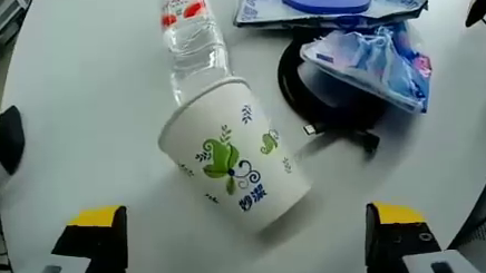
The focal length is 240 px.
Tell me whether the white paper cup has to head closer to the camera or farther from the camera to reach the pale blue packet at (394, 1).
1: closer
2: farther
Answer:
2: farther
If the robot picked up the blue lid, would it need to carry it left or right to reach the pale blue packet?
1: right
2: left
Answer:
1: right
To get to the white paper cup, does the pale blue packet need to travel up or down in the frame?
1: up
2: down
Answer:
2: down
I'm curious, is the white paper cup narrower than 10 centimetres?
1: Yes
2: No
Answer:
1: Yes
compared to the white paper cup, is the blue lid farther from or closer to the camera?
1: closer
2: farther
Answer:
2: farther
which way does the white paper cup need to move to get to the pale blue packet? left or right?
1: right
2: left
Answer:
1: right
